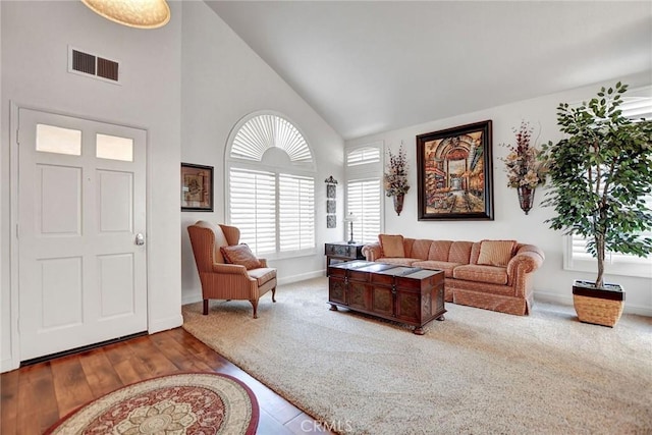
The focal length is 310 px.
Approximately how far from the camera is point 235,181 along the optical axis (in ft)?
16.0

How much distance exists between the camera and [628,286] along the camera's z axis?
3850mm

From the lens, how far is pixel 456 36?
12.7 ft

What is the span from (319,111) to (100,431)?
18.5 ft

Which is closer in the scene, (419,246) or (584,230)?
(584,230)

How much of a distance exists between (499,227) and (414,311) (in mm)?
2516

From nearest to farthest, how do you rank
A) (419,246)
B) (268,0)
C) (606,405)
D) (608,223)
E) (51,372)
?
(606,405)
(51,372)
(608,223)
(268,0)
(419,246)

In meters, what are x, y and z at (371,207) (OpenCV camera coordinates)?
(0.94, -0.21, 6.41)

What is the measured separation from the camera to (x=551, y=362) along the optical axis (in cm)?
259

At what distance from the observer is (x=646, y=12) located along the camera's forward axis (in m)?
3.08

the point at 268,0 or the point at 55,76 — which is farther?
the point at 268,0

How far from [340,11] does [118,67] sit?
269 centimetres

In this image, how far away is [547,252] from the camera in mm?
4406

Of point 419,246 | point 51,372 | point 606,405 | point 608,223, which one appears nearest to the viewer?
point 606,405

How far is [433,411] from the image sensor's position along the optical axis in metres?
1.95

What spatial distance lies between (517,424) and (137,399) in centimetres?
243

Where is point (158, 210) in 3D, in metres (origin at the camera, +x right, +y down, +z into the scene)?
(-1.83, -0.08, 3.37)

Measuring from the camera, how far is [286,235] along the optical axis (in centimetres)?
561

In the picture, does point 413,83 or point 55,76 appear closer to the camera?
point 55,76

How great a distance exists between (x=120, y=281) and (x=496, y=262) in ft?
15.2

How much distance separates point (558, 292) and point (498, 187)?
66.6 inches

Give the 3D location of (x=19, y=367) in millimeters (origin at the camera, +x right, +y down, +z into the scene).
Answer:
(-2554, 1250, 2580)

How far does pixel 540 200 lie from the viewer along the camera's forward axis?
14.5 feet
